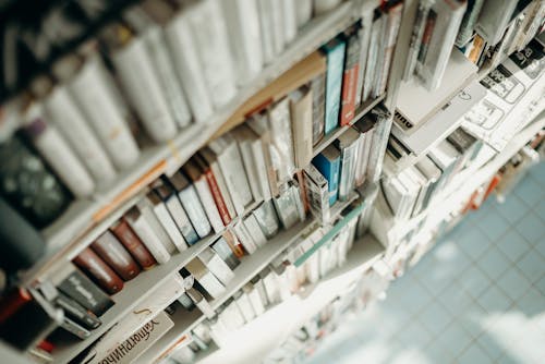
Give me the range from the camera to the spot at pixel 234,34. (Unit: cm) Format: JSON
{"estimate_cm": 126.5}
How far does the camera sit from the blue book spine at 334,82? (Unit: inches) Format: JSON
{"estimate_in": 61.3}
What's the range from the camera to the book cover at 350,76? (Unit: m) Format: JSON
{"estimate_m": 1.579}
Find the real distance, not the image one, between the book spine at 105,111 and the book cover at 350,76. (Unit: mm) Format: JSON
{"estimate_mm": 586}
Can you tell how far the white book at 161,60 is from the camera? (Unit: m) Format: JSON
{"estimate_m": 1.208}
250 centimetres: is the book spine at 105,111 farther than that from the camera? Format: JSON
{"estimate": false}
